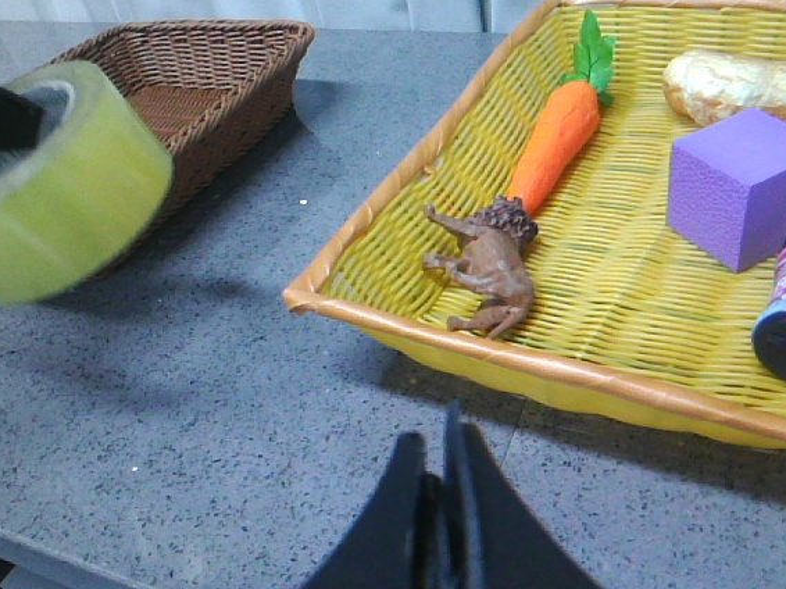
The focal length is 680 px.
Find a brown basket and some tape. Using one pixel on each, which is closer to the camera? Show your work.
Brown basket: at (207, 82), depth ≈ 67.7 cm
Tape: at (72, 199), depth ≈ 27.9 cm
Compare the depths: 27.9 < 67.7
Closer to the camera: tape
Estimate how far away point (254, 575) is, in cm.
29.7
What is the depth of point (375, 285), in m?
0.377
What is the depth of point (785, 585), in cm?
26.7
